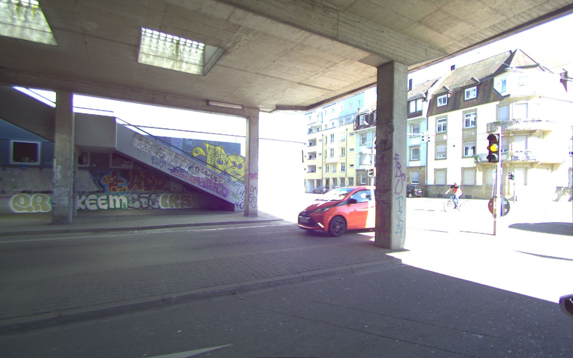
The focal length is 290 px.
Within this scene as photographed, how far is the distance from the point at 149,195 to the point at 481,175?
36166 millimetres

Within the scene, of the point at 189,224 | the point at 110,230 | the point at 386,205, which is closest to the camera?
the point at 386,205

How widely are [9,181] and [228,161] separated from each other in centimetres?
933

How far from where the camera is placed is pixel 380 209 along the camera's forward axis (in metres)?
6.63

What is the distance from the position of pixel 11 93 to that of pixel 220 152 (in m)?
8.71

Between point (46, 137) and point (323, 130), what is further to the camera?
point (323, 130)

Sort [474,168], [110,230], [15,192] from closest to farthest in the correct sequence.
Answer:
[110,230], [15,192], [474,168]

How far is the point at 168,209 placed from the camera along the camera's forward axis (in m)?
14.2

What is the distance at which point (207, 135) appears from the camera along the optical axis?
16.2m

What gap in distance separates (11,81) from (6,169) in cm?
456

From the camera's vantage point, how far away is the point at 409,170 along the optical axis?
4383cm

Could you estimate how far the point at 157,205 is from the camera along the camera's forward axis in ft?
48.9

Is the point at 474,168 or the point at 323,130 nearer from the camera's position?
the point at 474,168

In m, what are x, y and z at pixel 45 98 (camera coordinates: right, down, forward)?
(-10.46, -3.41, 12.62)

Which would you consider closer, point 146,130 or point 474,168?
point 146,130

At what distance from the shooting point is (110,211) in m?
13.1

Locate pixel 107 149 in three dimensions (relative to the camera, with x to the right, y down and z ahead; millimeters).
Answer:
(-7953, -1349, 12913)

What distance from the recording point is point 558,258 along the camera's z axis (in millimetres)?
6235

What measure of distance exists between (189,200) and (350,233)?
10015 millimetres

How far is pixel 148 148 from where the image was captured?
13.0m

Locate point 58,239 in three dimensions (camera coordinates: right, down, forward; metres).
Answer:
(-5.98, 1.45, 7.63)

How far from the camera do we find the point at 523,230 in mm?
9934

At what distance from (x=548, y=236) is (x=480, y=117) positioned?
3162cm
